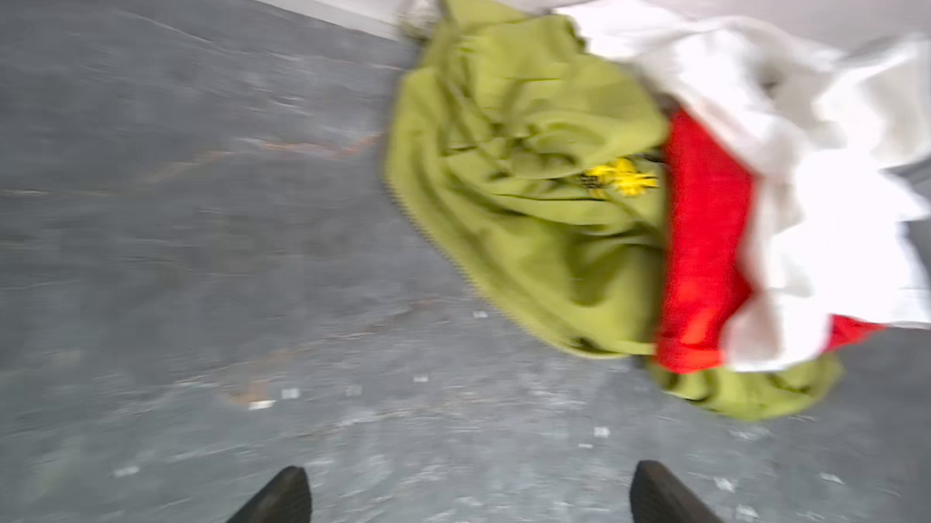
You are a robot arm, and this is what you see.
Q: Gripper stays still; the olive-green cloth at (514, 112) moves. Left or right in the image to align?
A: Left.
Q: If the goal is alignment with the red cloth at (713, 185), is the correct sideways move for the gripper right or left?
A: Right.
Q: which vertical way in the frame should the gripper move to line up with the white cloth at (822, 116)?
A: Up.
